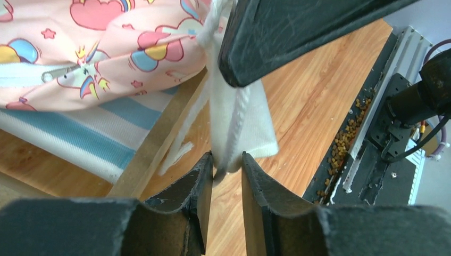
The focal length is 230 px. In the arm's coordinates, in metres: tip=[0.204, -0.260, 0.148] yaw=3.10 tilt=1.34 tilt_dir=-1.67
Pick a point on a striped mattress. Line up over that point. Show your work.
Striped mattress: pixel (94, 136)
Going straight down, the gripper lands at: (227, 157)
Gap right in the picture: about -0.089 m
Gap up in the picture: about 0.015 m
Picture right, in the arm's axes = (cos(yaw), sin(yaw)) = (cos(3.10), sin(3.10)) = (-0.999, 0.042)
Picture up, in the arm's axes = (-sin(yaw), cos(yaw)) = (-0.042, -0.999)
Move = gap right * picture right + gap up * picture up = -0.089 * (-0.999, 0.042) + 0.015 * (-0.042, -0.999) = (0.088, -0.019) m
New position = tip + move = (0.204, -0.260) + (0.088, -0.019) = (0.292, -0.279) m
Distance to move = sqrt(0.088^2 + (-0.019)^2) = 0.090 m
Lined up to begin with (within 0.02 m)? 0.090 >= 0.02, so no
